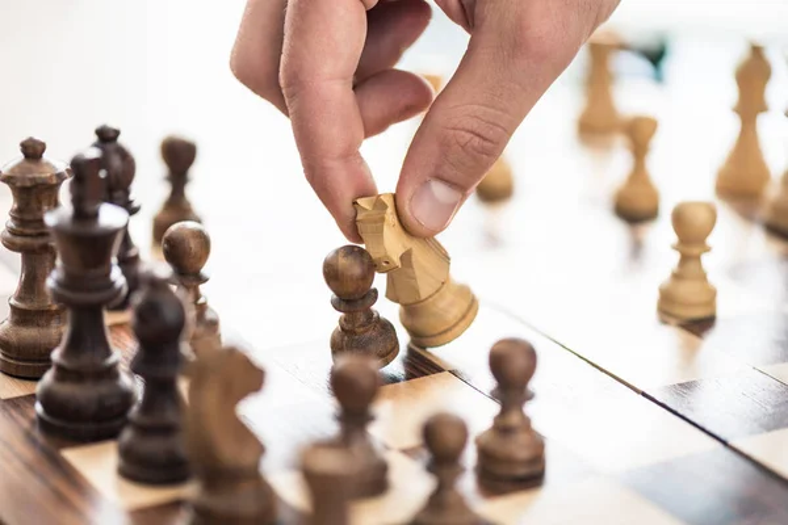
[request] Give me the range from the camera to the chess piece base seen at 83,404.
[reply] 48.4 cm
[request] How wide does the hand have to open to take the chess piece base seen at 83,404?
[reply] 2.6 cm
